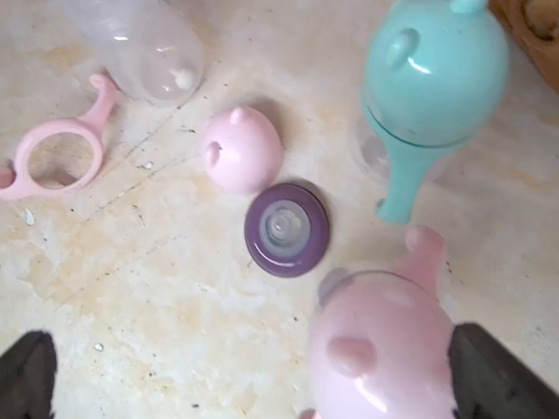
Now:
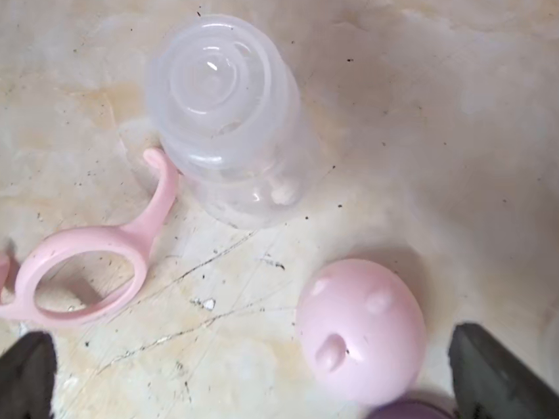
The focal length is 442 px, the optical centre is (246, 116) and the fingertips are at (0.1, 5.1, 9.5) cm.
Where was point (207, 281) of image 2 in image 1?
[145, 152]
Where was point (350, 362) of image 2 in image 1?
[225, 156]
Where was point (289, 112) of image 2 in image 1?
out of view
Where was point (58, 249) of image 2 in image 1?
[38, 134]
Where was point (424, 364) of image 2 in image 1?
[285, 163]
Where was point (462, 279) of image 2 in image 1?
[306, 110]
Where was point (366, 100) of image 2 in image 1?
[236, 14]
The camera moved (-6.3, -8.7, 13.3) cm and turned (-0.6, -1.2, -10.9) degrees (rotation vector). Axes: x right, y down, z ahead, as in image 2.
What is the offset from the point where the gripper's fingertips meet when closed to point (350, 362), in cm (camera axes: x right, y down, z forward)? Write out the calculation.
Same point in image 1: (225, 156)
Lens distortion: small
Without the rotation = (225, 156) rotated by (0.6, 1.2, 10.9) degrees = (227, 148)
Disparity in y = 148 - 362 = -214 px
Pixels from centre = 148 - 116 = 32 px
Depth = (focal length * move down - pixels from centre * move ahead) / disparity = (442 * (-8.7) - 32 * 13.3) / (-214) = (-3845.4 - 425.6) / (-214) = -4271 / (-214) = 20.0 cm
Right of the camera ~ 4.7 cm
Down from the camera ~ 10.4 cm
Offset = (right, down, depth) - fingertips = (4.7, 10.4, 20.0) - (0.1, 5.1, 9.5) = (4.6, 5.3, 10.5) cm
If I closed now, would that point be between the fingertips? no
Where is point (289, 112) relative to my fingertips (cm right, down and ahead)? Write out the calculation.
Same point in image 1: out of view, so can't triangulate
Depth ~ 17.2 cm
Right of the camera = (x - centre x) * depth / focal length = (289 - 246) * 17.2 / 442 = 1.7 cm
Down from the camera = (y - centre y) * depth / focal length = (112 - 116) * 17.2 / 442 = -0.2 cm
Offset = (right, down, depth) - fingertips = (1.7, -0.2, 17.2) - (0.1, 5.1, 9.5) = (1.6, -5.3, 7.7) cm
If I closed now, would that point be between the fingertips? no
